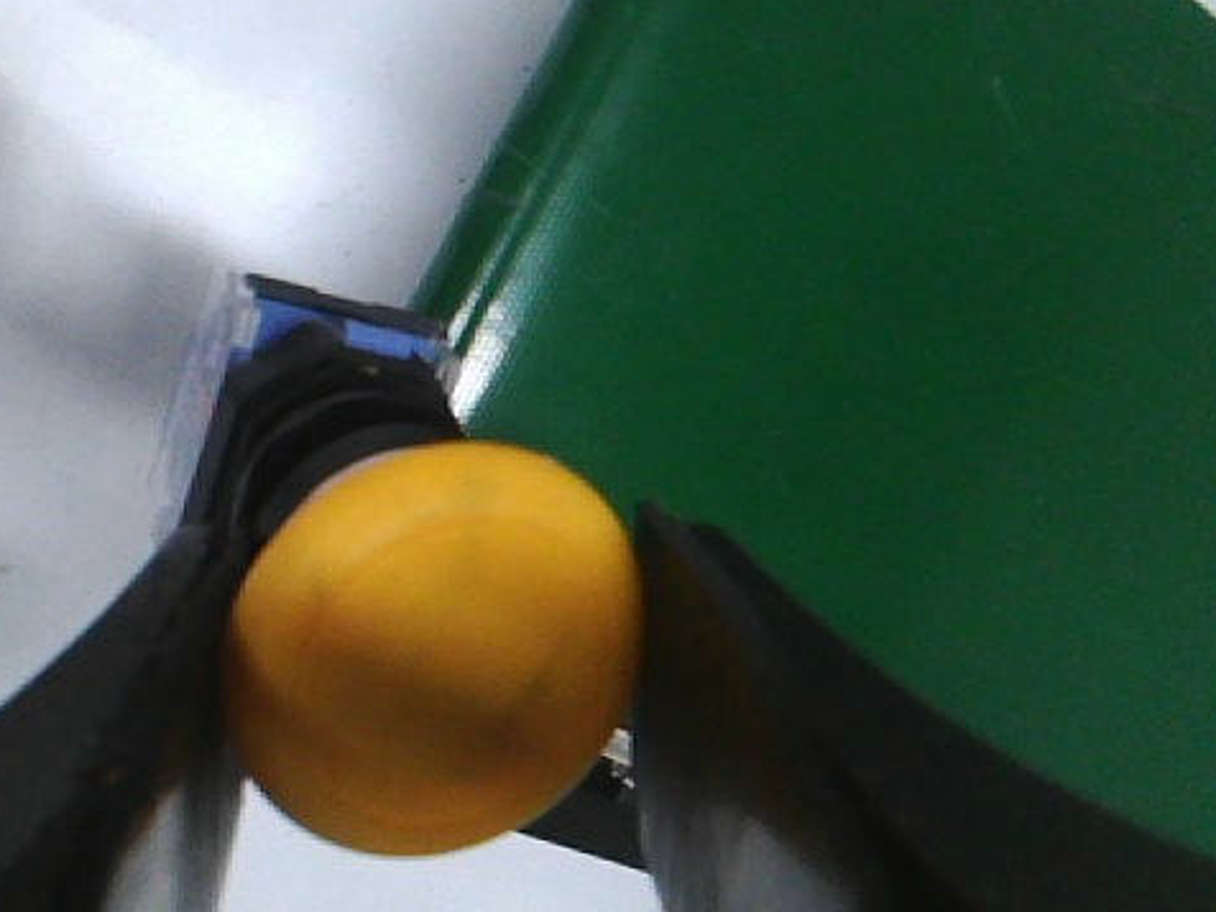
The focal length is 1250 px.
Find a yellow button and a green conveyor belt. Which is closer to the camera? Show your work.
Yellow button: pixel (430, 662), depth ≈ 10.7 cm
Green conveyor belt: pixel (851, 241), depth ≈ 19.9 cm
Comparison: 10.7 < 19.9
Closer: yellow button
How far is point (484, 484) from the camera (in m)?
0.109
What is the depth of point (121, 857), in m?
0.078
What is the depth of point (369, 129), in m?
0.244
